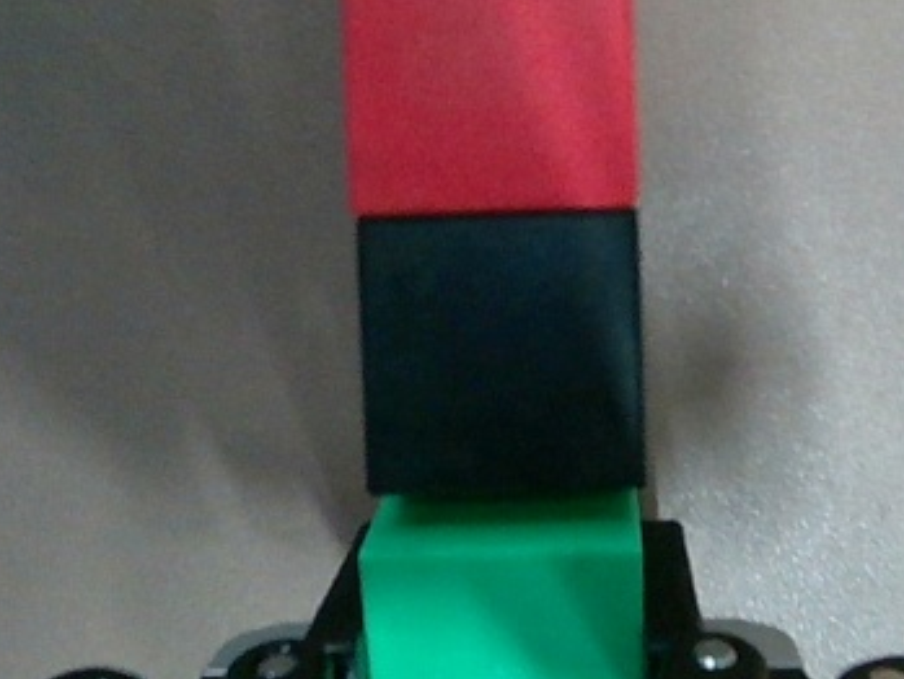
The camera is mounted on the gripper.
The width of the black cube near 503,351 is 34 millimetres.
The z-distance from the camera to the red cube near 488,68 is 117 millimetres.
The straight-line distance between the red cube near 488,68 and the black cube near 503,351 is 34 millimetres.
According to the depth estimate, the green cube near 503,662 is 118 millimetres from the camera.
